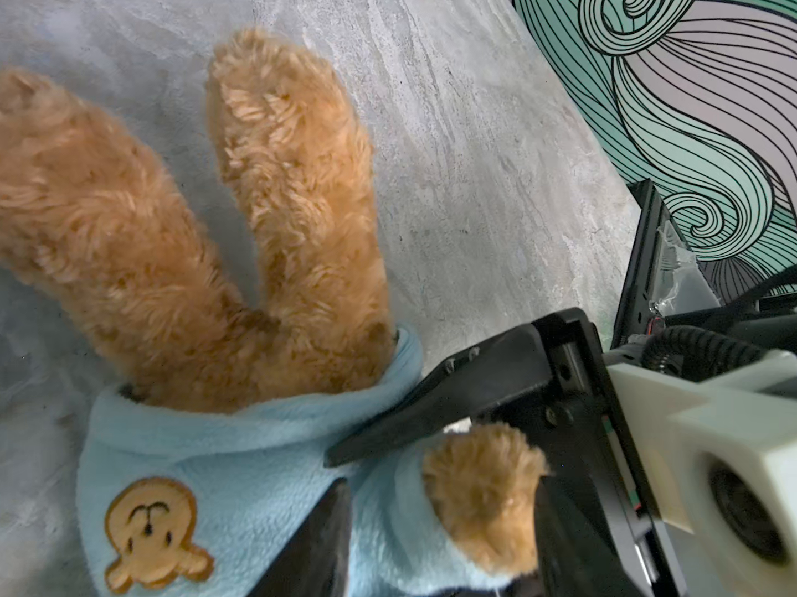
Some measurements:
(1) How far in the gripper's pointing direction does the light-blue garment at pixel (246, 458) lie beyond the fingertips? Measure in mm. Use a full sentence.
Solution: Moving straight along its axis, the tool tip reaches the level of the light-blue garment at pixel (246, 458) after 22 mm.
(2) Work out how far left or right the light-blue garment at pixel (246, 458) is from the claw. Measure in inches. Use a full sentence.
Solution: To line the gripper up with the light-blue garment at pixel (246, 458), it needs to move 2.4 in to the left.
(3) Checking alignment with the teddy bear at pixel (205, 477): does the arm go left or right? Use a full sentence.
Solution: To grasp the teddy bear at pixel (205, 477), the jaws have to slide left.
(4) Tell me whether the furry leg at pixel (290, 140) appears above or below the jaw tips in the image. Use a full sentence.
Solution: The furry leg at pixel (290, 140) appears above the jaw tips in the image.
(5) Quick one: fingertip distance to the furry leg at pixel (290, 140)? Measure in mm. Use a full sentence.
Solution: From the fingertips, the distance to the furry leg at pixel (290, 140) comes to 117 mm.
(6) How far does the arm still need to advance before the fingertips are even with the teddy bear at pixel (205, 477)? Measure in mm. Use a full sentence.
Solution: Projected onto the approach axis, the distance from the fingertips to the teddy bear at pixel (205, 477) comes to 18 mm.
